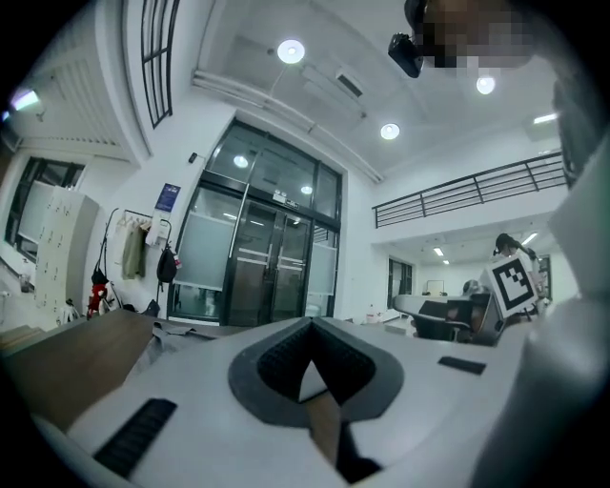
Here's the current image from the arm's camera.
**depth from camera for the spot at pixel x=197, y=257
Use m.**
2.104

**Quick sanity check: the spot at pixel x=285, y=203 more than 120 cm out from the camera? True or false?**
True

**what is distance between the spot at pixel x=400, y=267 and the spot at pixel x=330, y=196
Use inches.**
177.4

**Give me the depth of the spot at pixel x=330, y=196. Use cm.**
402.1

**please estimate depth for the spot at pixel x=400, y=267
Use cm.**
569.6

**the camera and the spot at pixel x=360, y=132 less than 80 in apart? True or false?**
False

